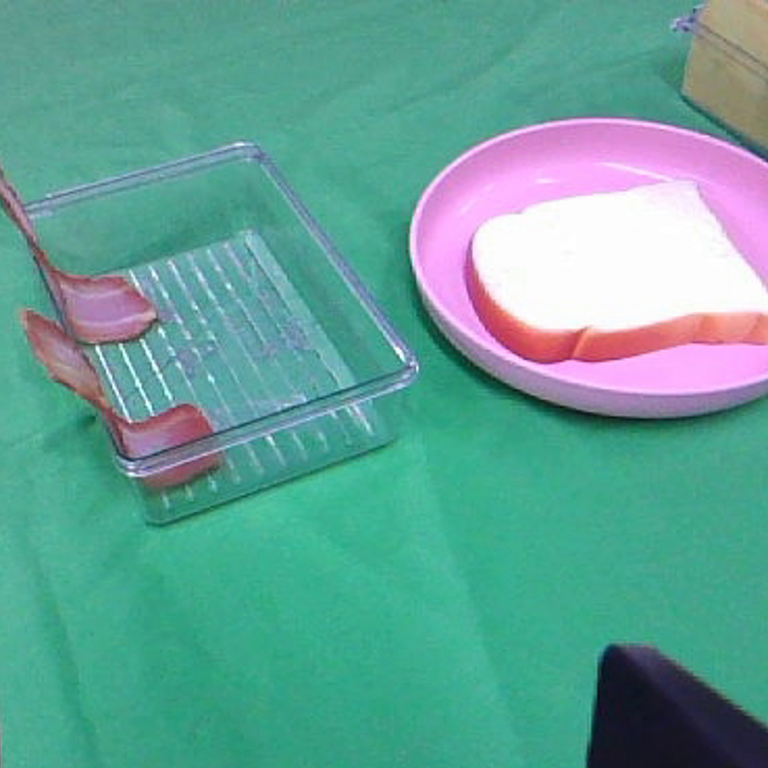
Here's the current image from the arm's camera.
Locate any bacon with one point. (75, 279)
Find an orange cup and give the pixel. Orange cup not visible.
